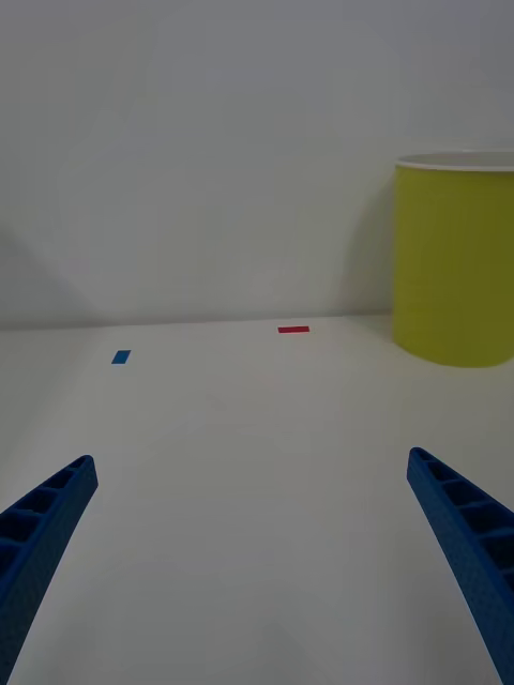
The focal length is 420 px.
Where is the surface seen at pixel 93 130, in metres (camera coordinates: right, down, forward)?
(-0.209, -0.278, 0.540)

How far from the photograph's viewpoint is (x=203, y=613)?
0.255 meters

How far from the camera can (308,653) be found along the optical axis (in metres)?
0.233

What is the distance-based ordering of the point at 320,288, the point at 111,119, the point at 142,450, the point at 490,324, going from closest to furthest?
the point at 142,450 < the point at 490,324 < the point at 111,119 < the point at 320,288

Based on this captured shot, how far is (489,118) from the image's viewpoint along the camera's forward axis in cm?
55.1

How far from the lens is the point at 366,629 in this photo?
0.243 metres

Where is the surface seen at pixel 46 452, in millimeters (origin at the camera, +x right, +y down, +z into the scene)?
(-196, 101, 392)

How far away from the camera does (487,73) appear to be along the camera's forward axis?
1.740ft

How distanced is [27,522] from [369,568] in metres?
0.232

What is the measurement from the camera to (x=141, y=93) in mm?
524

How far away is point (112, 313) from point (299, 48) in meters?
0.440

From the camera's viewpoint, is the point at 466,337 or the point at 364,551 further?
the point at 466,337

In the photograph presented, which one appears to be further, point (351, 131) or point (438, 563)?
point (351, 131)

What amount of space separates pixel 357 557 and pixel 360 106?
1.710 feet

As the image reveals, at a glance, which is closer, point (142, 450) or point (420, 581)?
point (420, 581)

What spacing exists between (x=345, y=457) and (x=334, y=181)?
38.3 centimetres

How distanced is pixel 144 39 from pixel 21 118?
0.609ft

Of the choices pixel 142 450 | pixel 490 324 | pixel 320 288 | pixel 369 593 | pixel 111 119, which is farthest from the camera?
pixel 320 288

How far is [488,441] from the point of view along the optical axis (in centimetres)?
37.9

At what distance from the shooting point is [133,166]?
0.559 meters

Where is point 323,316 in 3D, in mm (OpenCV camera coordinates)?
(108, -45, 662)

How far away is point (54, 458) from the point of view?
0.385 meters

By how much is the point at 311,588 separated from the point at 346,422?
0.179m
